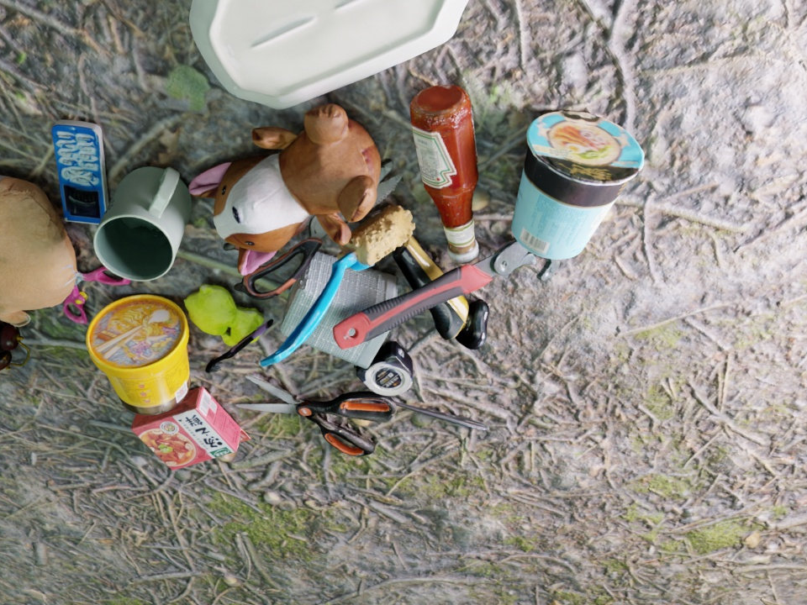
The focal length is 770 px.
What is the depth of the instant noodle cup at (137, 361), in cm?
95.1
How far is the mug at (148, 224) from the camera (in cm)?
80.3
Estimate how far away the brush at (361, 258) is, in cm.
77.8
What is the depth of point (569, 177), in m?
0.715
